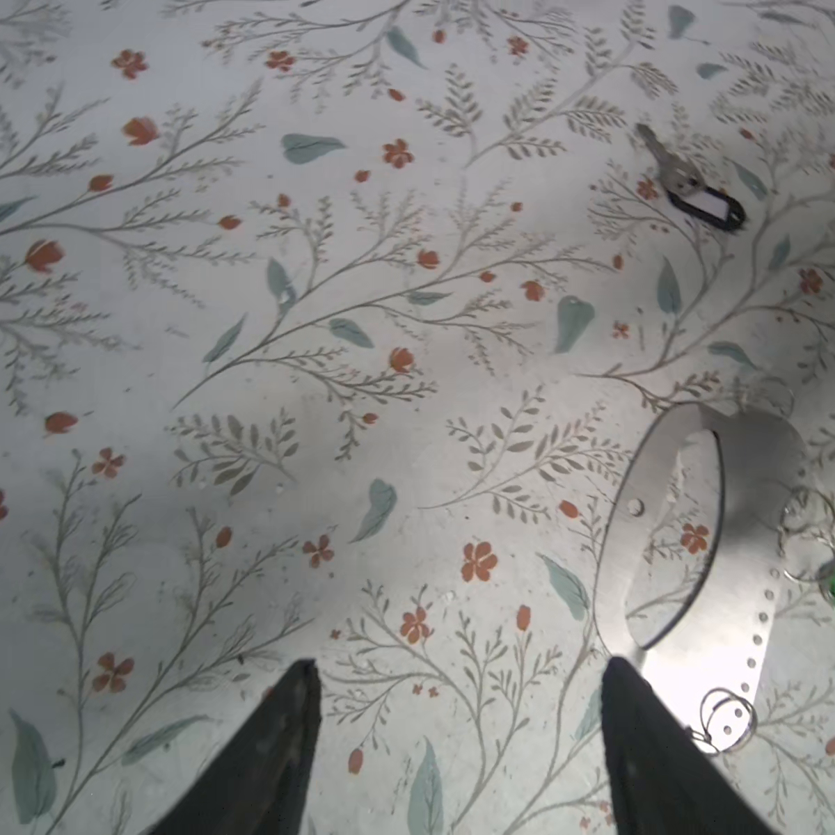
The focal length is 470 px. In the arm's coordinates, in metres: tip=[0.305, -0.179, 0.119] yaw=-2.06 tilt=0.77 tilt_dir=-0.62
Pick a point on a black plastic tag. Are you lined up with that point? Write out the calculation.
Black plastic tag: pixel (708, 203)
Where the gripper would land if lowered vertically: (420, 629)
Error right in the picture ~ 0.162 m
Error up in the picture ~ 0.212 m
Picture right, in the arm's axes = (cos(yaw), sin(yaw)) = (cos(-2.06), sin(-2.06)) = (-0.470, -0.883)
Picture up, in the arm's axes = (-sin(yaw), cos(yaw)) = (0.883, -0.470)
Move = error right * picture right + error up * picture up = 0.162 * (-0.470, -0.883) + 0.212 * (0.883, -0.470) = (0.111, -0.243) m
Goal = tip + move = (0.305, -0.179) + (0.111, -0.243) = (0.416, -0.422) m
Length of the move = sqrt(0.111**2 + (-0.243)**2) = 0.267 m
Lined up (within 0.02 m)? 0.267 >= 0.02, so no
